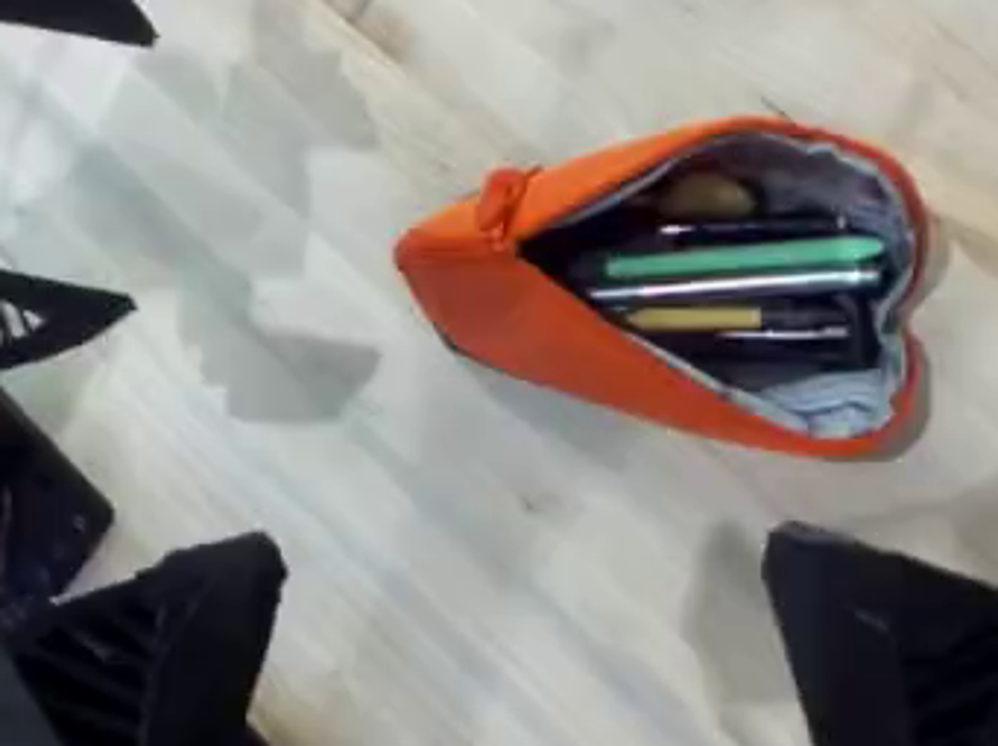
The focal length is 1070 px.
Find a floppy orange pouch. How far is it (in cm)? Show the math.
Pixel: (624, 250)
Edges: (436, 216), (907, 310)
Size in pixels = √((907 − 436)² + (310 − 216)²) = 480 px
Actual size ≈ 19.8 cm
Distance from the camera = focal length × actual size ÷ size in pixels = 1070 × 19.8 ÷ 480 = 44.1 cm
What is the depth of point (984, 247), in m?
0.45
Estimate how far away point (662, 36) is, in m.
0.49
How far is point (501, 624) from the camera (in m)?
0.53
